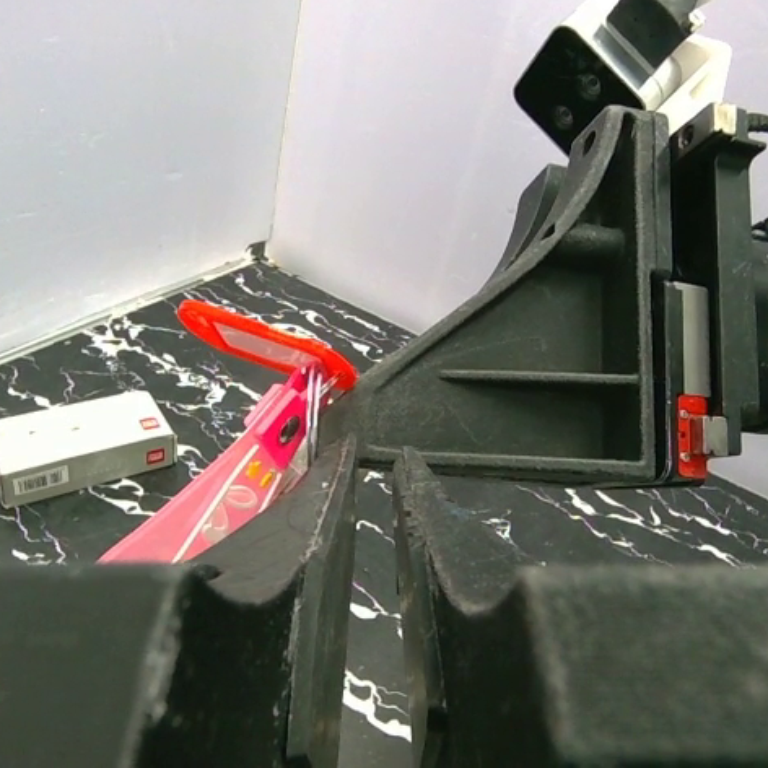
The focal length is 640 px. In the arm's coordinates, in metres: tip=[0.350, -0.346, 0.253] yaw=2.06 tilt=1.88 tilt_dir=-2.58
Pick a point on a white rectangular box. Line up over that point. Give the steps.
White rectangular box: at (54, 451)
Going straight down, the gripper lands at: (371, 467)
Offset right in the picture ≈ -0.175 m
Offset up in the picture ≈ 0.209 m
Picture right, in the arm's axes = (cos(yaw), sin(yaw)) = (cos(2.06), sin(2.06)) = (-0.470, 0.883)
Picture up, in the arm's axes = (-sin(yaw), cos(yaw)) = (-0.883, -0.470)
Move = offset right × picture right + offset up × picture up = -0.175 × (-0.470, 0.883) + 0.209 × (-0.883, -0.470) = (-0.102, -0.253) m
Target = tip + move = (0.350, -0.346) + (-0.102, -0.253) = (0.248, -0.599) m
Length of the move = √((-0.102)² + (-0.253)²) = 0.273 m
Already lined up (within 0.02 m)? 0.273 ≥ 0.02, so no
